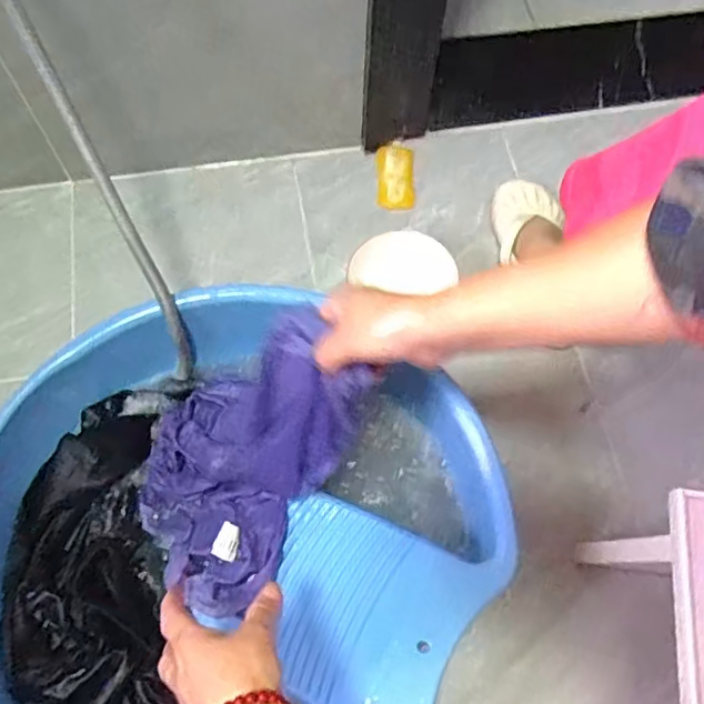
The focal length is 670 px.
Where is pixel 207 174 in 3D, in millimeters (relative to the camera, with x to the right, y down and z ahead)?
(-202, -246, 932)

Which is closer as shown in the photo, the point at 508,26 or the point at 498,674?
the point at 498,674

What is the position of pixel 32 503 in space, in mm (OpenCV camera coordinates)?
(-305, 145, 639)

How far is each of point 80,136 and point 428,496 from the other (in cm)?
46.9

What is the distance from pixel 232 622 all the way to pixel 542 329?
38.5 centimetres

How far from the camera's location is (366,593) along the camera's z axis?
0.56m

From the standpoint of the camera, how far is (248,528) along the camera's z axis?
632 mm

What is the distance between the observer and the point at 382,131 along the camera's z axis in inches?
36.46

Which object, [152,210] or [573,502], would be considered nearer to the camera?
[573,502]

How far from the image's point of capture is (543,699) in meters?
0.66

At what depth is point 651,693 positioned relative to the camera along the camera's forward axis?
643mm

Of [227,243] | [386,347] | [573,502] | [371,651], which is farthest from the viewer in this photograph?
[227,243]

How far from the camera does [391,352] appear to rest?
0.44 m

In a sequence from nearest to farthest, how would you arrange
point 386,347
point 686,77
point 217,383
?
point 386,347
point 217,383
point 686,77

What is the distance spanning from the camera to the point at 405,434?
2.259 ft

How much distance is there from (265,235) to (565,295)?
0.60m

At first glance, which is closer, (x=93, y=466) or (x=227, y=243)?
(x=93, y=466)

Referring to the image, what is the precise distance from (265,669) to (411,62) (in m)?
0.74

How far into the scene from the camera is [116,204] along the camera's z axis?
2.055ft

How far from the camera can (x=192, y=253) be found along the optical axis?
89.2 centimetres

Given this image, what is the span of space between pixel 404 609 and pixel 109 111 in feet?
2.16

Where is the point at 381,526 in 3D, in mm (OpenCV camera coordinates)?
(26, 154, 588)

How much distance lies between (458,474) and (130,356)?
1.185ft
